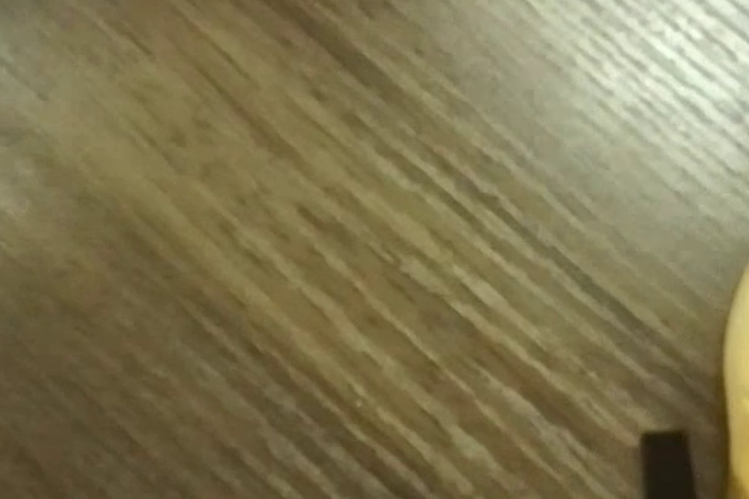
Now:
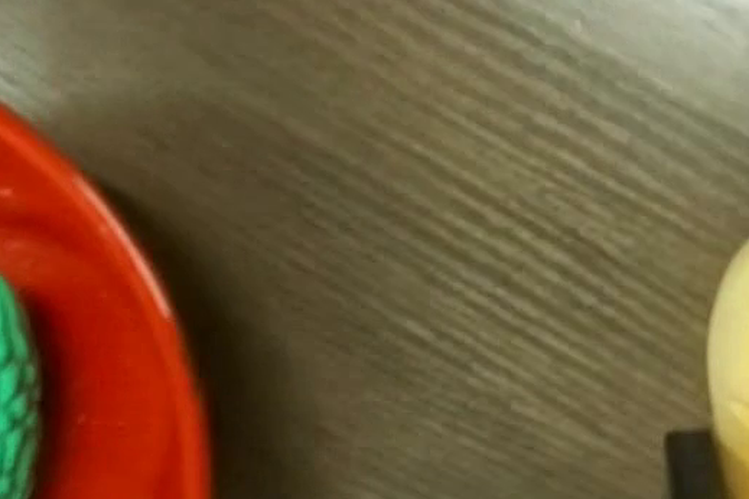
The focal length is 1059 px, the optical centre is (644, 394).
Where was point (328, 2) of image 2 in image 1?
[187, 417]
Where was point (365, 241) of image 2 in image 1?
out of view
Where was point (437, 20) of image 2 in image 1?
[328, 475]
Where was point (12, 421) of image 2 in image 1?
out of view
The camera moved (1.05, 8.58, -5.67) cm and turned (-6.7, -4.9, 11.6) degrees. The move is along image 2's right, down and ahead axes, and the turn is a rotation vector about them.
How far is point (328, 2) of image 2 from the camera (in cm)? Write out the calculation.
Same point in image 1: (187, 417)
Lens distortion: small
Without the rotation = (187, 417) rotated by (6.7, 4.9, -11.6) degrees = (292, 375)
Shift in y = 375 − 2 = 373 px
Pixels from centre = 375 − 394 = -19 px
Depth = (focal length × move down − pixels from centre × move ahead) ÷ shift = (1059 × 8.58 − (-19) × (-5.67)) ÷ 373 = (9086.22 − 107.73) ÷ 373 = 8978.49 ÷ 373 = 24.1 cm
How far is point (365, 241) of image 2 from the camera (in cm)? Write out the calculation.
Same point in image 1: out of view, so can't triangulate
Depth ≈ 24.8 cm
